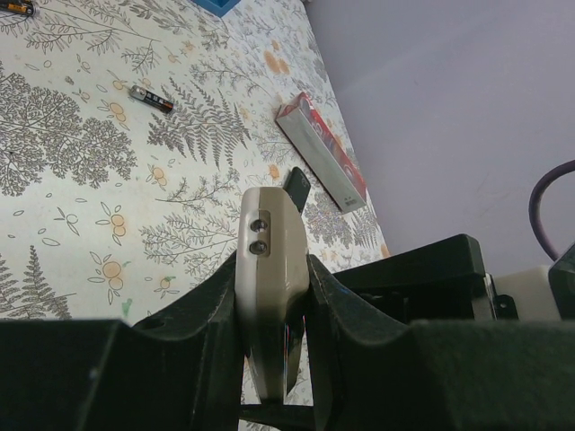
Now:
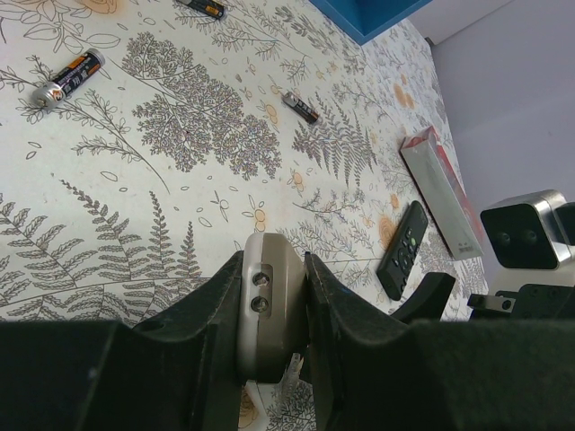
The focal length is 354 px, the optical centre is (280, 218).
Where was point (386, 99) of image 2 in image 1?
[256, 69]
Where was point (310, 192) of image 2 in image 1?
[175, 184]
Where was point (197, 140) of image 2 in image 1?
[25, 159]
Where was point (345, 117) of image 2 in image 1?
[209, 98]
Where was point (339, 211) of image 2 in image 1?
[211, 195]
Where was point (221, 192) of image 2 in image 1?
[66, 207]
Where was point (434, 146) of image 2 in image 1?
[307, 112]
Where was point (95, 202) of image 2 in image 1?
out of view
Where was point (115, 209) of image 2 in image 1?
out of view
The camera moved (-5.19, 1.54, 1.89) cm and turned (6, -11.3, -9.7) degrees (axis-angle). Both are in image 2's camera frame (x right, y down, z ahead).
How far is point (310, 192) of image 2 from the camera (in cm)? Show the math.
Same point in image 1: (175, 184)
Lens distortion: small
Without the rotation = (175, 184) rotated by (-6, 11.3, 9.7) degrees = (252, 211)
Disparity in x = 252 - 310 = -58 px
Pixels from centre = 252 - 280 = -28 px
Depth = (focal length · move right - pixels from centre · move ahead) / disparity = (354 · (-5.19) - (-28) · 1.89) / (-58) = (-1837.26 - (-52.92)) / (-58) = -1784.34 / (-58) = 30.8 cm
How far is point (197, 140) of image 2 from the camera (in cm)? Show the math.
Same point in image 1: (25, 159)
Lens distortion: small
Without the rotation = (25, 159) rotated by (-6, 11.3, 9.7) degrees = (130, 169)
Disparity in x = 130 - 197 = -67 px
Pixels from centre = 130 - 280 = -150 px
Depth = (focal length · move right - pixels from centre · move ahead) / disparity = (354 · (-5.19) - (-150) · 1.89) / (-67) = (-1837.26 - (-283.5)) / (-67) = -1553.76 / (-67) = 23.2 cm
